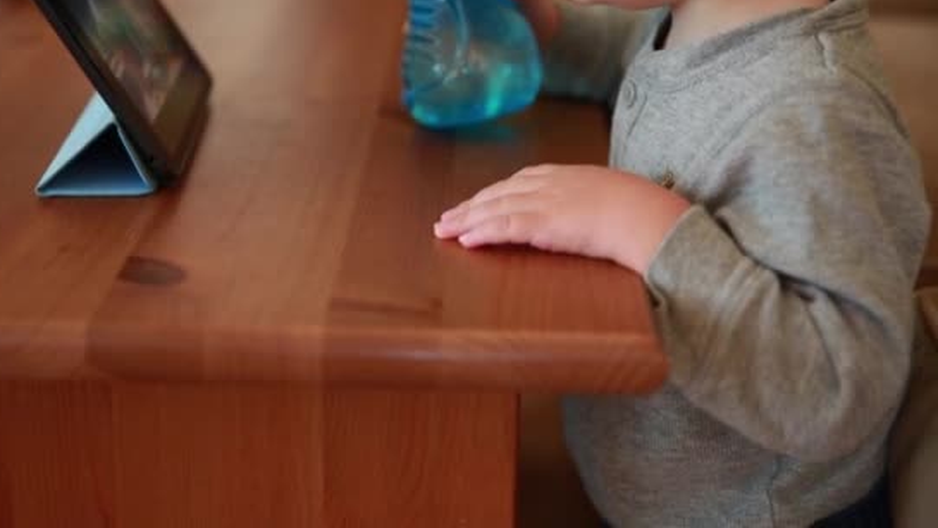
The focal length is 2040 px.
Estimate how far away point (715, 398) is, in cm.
107.0
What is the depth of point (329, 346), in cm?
101.4
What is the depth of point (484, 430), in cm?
109.4
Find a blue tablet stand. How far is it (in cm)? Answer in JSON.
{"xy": [97, 160], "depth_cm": 119.3}
